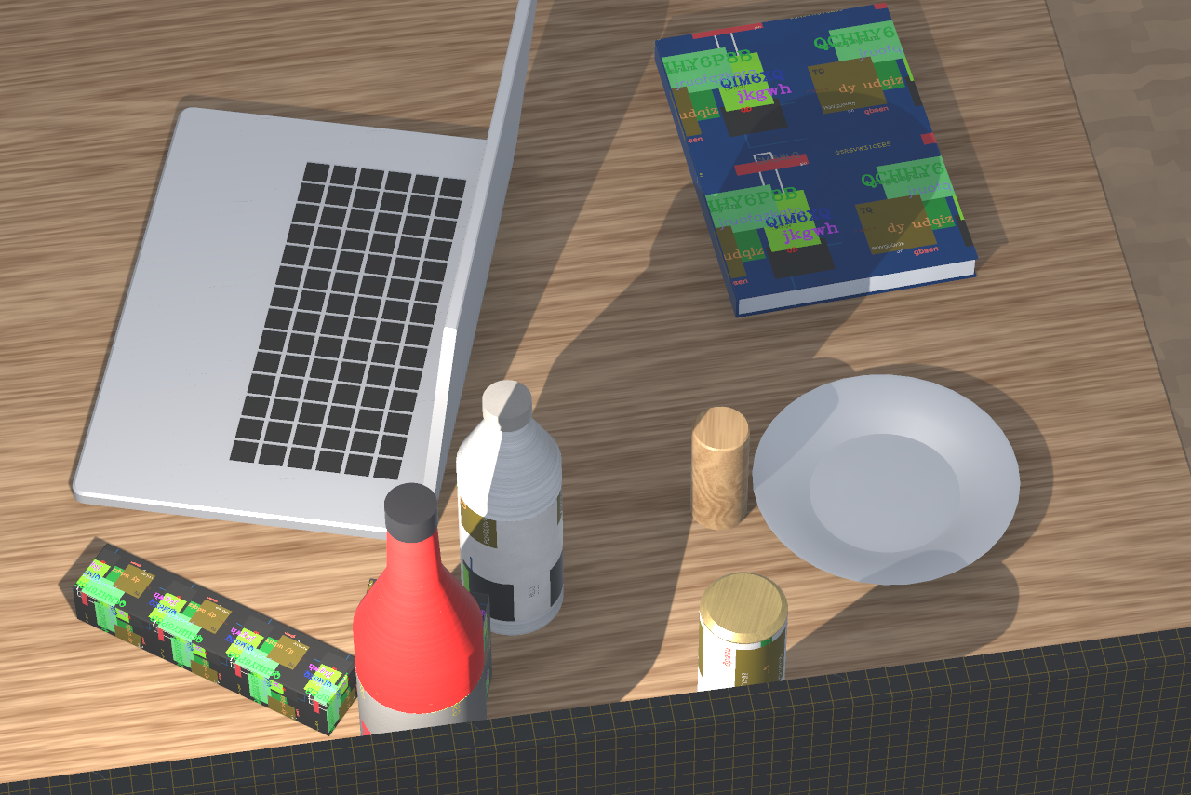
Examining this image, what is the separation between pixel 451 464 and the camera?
290.1 centimetres

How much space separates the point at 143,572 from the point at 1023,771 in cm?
66.7

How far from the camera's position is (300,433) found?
9.519 feet

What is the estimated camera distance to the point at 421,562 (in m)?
2.52

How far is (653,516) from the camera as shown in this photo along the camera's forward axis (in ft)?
9.43

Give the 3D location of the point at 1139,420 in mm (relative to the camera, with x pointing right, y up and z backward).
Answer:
(358, -15, -2923)

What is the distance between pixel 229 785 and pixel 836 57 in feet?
3.27

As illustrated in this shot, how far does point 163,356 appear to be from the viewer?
2944 millimetres

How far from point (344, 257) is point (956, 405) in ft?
1.40

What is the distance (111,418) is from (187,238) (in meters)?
0.16

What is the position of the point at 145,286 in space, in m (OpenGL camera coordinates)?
(-0.302, 0.075, -2.983)

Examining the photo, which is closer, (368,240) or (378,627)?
(378,627)

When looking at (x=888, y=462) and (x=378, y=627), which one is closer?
(x=378, y=627)

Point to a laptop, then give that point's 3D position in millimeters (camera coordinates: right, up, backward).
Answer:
(301, 316), at (-196, 54, -2964)

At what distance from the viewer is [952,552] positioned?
2.84 m

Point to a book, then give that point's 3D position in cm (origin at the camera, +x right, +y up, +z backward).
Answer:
[813,160], at (14.9, 16.2, -304.3)

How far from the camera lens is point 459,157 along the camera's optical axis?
3.06 metres

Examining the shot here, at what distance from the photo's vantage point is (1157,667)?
2.33 meters

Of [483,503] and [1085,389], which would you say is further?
[1085,389]
